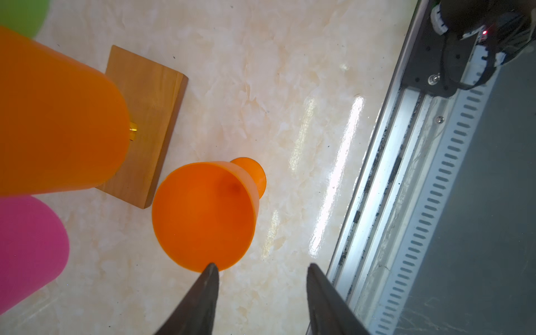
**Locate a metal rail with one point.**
(406, 203)

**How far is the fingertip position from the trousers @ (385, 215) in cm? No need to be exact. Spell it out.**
Not found.

